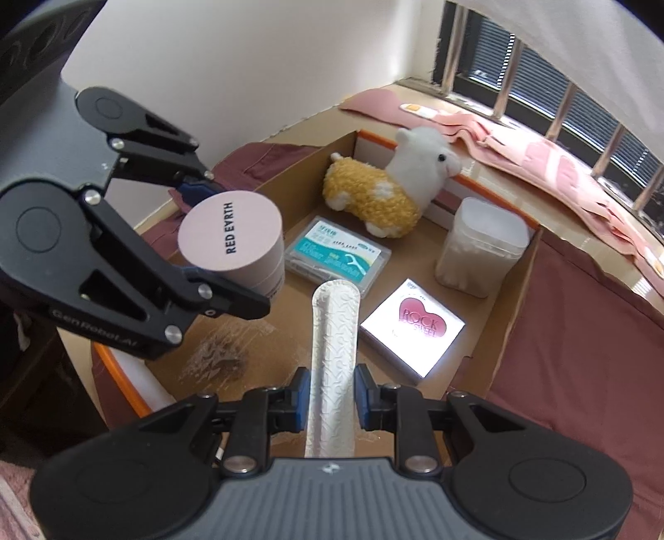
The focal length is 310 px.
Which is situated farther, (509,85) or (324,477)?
(509,85)

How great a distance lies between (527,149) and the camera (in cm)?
46.2

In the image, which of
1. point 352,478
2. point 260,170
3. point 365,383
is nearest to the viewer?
point 352,478

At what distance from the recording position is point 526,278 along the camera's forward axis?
0.217 metres

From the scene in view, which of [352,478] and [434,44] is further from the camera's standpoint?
[434,44]

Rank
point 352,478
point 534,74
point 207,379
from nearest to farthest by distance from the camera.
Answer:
point 352,478 → point 207,379 → point 534,74

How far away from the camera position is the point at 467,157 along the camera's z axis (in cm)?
42.9

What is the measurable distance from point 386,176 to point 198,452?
0.266 meters

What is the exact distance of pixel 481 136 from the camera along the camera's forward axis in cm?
44.8

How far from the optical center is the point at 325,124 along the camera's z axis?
1.519 feet

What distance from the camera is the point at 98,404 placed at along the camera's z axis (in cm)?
21.6

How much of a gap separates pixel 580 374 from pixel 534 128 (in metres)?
0.608

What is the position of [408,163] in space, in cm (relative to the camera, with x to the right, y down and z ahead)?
(6.9, -12.3, 25.2)

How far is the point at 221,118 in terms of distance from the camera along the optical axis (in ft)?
1.125

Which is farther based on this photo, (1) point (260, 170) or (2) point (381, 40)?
(2) point (381, 40)

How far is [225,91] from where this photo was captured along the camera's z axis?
1.043 feet

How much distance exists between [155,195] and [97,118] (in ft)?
0.876

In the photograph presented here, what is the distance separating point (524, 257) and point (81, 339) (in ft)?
1.493

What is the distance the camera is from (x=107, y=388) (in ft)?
0.681

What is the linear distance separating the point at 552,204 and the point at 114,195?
61.4 cm

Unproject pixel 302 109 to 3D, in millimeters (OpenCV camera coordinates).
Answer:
(-50, -325, 455)

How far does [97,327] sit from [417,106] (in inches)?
25.16

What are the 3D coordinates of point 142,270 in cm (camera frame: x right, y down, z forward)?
(-7.1, -1.1, 10.0)
